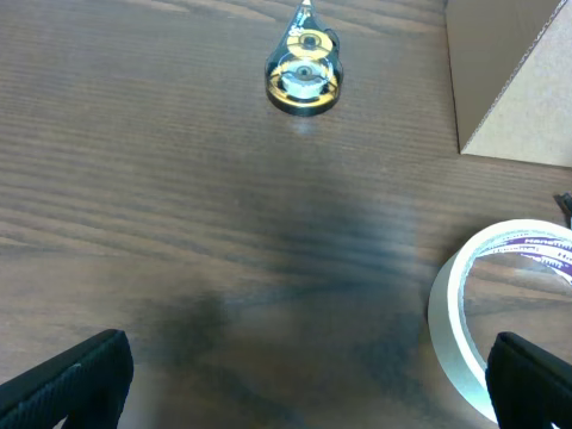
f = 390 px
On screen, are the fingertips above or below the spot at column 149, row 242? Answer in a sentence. The fingertips appear below the spot at column 149, row 242 in the frame.
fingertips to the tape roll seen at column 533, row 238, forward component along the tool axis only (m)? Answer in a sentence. In the gripper's forward direction, the gap from the tips to the tape roll seen at column 533, row 238 measures 0.088 meters.
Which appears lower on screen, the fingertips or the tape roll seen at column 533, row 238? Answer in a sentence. In the photo, the fingertips appear lower than the tape roll seen at column 533, row 238.
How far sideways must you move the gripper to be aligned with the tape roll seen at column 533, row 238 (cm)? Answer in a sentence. I need to move sideways to line up with the tape roll seen at column 533, row 238, and the move is 10.8 centimeters right.
